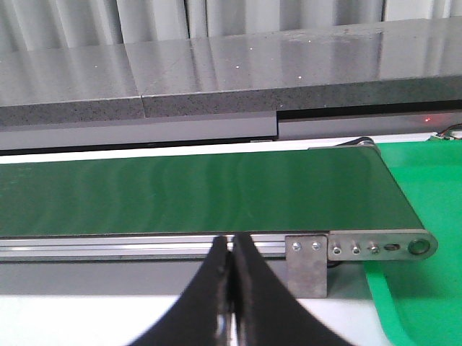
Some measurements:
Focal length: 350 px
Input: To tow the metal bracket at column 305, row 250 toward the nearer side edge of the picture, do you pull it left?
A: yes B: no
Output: B
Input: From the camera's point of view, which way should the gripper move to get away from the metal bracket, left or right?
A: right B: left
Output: B
